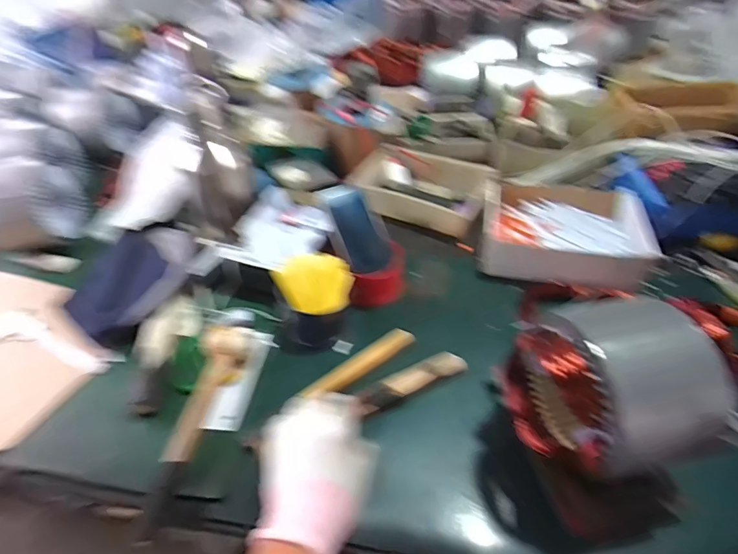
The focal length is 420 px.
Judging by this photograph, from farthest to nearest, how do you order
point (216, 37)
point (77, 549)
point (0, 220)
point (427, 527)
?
point (216, 37)
point (77, 549)
point (0, 220)
point (427, 527)

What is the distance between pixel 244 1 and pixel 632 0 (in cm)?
146.3

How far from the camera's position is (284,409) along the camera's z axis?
460mm

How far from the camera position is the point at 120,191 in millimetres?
857

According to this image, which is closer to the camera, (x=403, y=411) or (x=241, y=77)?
(x=403, y=411)

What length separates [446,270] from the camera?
0.719 metres

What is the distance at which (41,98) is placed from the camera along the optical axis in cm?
99.3

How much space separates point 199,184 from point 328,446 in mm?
530

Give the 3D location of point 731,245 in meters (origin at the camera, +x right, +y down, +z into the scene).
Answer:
(0.618, -0.053, 0.718)

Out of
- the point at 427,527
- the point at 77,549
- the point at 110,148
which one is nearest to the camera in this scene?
the point at 427,527

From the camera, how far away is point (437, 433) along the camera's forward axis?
0.523 meters

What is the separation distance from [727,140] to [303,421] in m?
0.936

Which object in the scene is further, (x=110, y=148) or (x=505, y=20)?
(x=505, y=20)

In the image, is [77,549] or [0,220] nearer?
[0,220]

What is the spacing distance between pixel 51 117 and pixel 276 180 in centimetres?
53.6

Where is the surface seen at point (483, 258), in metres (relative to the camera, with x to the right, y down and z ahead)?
(0.209, -0.034, 0.769)

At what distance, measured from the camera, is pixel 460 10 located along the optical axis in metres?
1.500

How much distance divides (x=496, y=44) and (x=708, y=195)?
0.718 metres

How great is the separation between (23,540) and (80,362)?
2.607 feet

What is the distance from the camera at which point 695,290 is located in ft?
2.247

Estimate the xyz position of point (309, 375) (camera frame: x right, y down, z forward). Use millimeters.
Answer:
(-85, 140, 599)

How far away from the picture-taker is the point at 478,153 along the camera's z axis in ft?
3.243

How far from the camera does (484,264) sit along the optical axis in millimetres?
771
